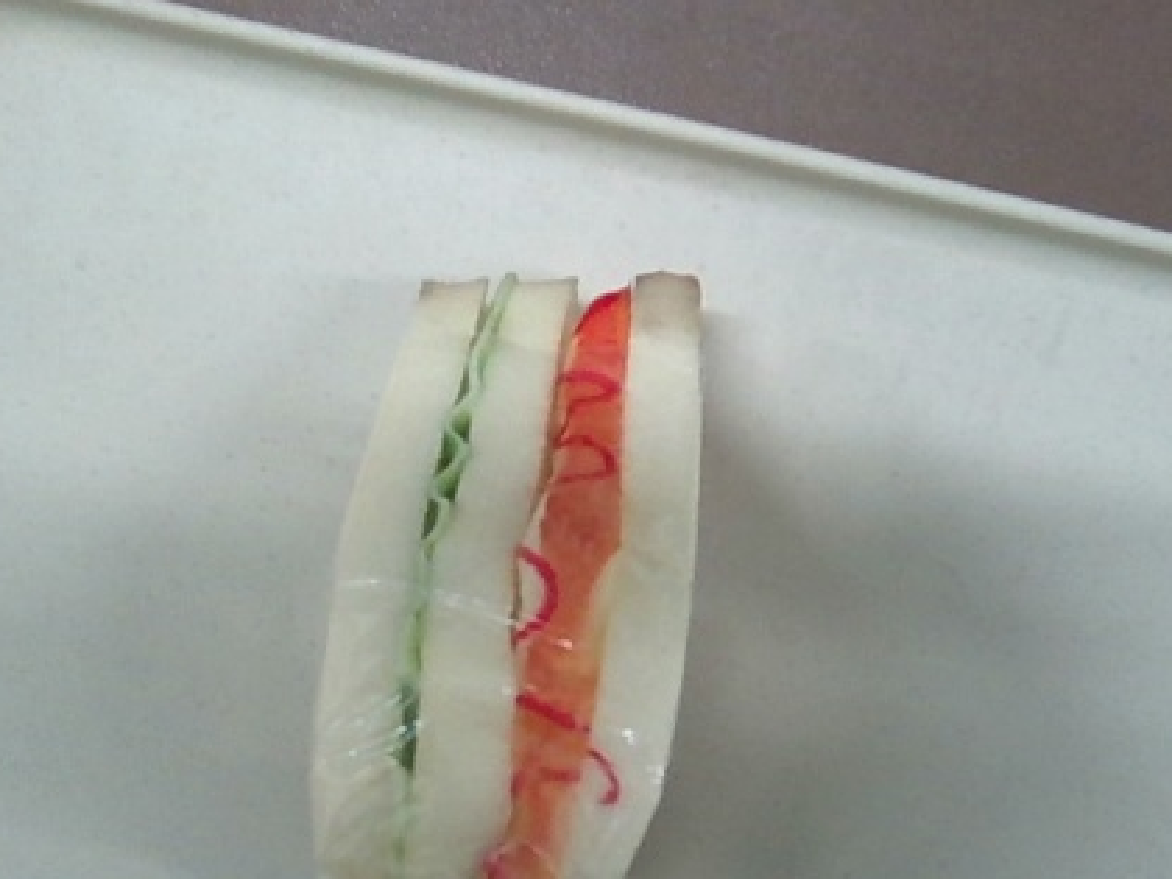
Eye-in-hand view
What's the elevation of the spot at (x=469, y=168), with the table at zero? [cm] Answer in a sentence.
Its height is 0.0 cm.
